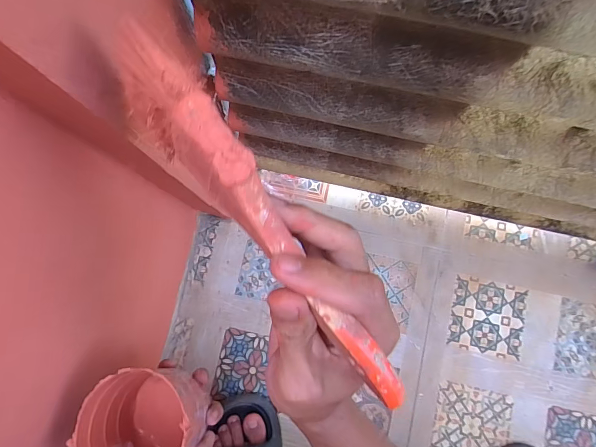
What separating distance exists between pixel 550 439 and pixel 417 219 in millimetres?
375

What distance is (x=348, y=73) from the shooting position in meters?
0.254

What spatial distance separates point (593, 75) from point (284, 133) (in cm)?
25.1

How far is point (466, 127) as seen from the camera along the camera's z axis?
1.031 feet

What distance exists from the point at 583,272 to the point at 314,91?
0.544 meters

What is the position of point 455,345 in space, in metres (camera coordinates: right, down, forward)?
(0.241, 0.188, 0.581)

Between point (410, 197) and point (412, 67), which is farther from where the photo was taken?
point (410, 197)

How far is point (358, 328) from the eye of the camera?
0.170m

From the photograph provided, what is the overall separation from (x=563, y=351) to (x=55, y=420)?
67.1 centimetres

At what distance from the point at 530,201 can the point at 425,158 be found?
0.170m

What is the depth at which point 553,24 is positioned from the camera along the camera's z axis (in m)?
0.178

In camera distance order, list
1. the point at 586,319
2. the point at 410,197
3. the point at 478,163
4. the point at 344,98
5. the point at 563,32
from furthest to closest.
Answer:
the point at 586,319 → the point at 410,197 → the point at 478,163 → the point at 344,98 → the point at 563,32

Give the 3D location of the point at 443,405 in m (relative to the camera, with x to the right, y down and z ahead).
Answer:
(0.218, 0.273, 0.567)

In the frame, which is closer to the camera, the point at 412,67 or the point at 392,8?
the point at 392,8

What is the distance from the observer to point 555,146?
0.314 m

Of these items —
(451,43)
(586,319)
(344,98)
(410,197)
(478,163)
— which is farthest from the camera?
(586,319)

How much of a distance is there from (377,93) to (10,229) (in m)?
0.275

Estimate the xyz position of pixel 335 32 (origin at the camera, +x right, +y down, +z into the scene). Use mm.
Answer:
(23, -120, 234)

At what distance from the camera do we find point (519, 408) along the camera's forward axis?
0.566m

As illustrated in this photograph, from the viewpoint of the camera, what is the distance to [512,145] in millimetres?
319

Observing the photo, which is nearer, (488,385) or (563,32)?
(563,32)

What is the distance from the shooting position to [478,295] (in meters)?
0.594

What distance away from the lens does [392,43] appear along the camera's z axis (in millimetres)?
233
